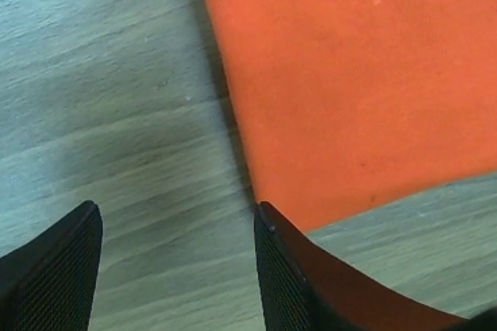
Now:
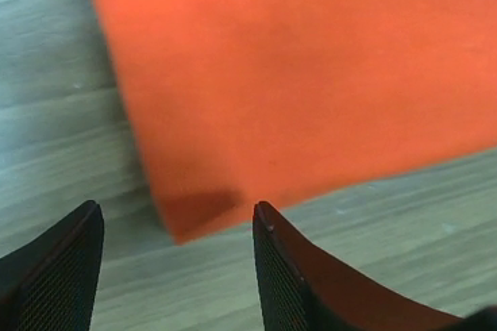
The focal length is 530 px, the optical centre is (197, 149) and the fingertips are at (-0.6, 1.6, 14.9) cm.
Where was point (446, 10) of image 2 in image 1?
out of view
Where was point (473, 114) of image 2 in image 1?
out of view
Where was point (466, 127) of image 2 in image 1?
out of view
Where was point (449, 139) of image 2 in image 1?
out of view
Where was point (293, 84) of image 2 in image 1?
[382, 92]
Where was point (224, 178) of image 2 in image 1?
[320, 179]
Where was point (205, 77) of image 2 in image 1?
[304, 86]
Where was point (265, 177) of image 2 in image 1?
[356, 178]
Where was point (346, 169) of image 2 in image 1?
[429, 171]
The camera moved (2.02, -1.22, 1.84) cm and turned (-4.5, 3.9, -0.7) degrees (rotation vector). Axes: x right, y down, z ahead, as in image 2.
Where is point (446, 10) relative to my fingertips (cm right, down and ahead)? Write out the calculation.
Same point in image 1: out of view, so can't triangulate
Depth by eye ≈ 15.5 cm
Right of the camera = (x - centre x) * depth / focal length = (446 - 197) * 15.5 / 530 = 7.3 cm
Down from the camera = (y - centre y) * depth / focal length = (10 - 149) * 15.5 / 530 = -4.1 cm
From the fingertips = (right, down, depth) - fingertips = (7.3, -4.1, 15.5) - (-0.6, 1.6, 14.9) = (7.9, -5.7, 0.6) cm
Between the fingers? no
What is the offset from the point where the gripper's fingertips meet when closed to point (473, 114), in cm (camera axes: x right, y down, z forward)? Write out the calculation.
Same point in image 1: out of view, so can't triangulate
Depth by eye ≈ 16.5 cm
Right of the camera = (x - centre x) * depth / focal length = (473 - 197) * 16.5 / 530 = 8.6 cm
Down from the camera = (y - centre y) * depth / focal length = (114 - 149) * 16.5 / 530 = -1.1 cm
From the fingertips = (right, down, depth) - fingertips = (8.6, -1.1, 16.5) - (-0.6, 1.6, 14.9) = (9.2, -2.7, 1.6) cm
Between the fingers? no
